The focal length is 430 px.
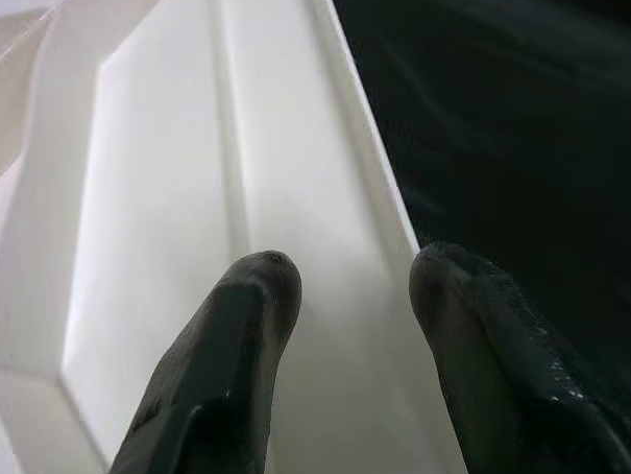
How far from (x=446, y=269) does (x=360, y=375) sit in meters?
0.04

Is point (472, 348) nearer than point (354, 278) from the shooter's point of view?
Yes

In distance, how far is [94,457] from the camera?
0.11 metres

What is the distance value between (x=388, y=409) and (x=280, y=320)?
37mm

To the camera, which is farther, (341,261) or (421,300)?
(341,261)

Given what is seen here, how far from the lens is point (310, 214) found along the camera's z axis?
5.47 inches

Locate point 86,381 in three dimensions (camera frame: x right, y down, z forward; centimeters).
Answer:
(-7.2, 4.5, 13.3)

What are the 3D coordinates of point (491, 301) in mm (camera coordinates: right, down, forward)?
(28, 10, 68)

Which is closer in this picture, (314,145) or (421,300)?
(421,300)

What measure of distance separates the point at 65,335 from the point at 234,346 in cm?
10.8

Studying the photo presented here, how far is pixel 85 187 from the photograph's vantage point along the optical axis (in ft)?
0.57

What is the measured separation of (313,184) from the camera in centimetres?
14.5

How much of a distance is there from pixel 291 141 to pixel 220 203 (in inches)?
1.37

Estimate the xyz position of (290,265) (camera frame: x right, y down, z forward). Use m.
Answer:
(-0.006, 0.007, 0.098)

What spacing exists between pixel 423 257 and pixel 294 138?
85 millimetres

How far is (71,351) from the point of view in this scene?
14.0 cm

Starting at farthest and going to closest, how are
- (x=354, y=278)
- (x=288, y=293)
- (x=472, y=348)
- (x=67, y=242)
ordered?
(x=67, y=242)
(x=354, y=278)
(x=288, y=293)
(x=472, y=348)

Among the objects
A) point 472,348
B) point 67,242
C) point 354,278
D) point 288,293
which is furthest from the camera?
point 67,242

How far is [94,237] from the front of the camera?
0.520ft

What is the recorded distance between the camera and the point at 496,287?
70mm

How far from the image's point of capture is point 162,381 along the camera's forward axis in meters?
0.06

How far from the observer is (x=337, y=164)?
0.15 meters

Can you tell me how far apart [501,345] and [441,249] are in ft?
0.10
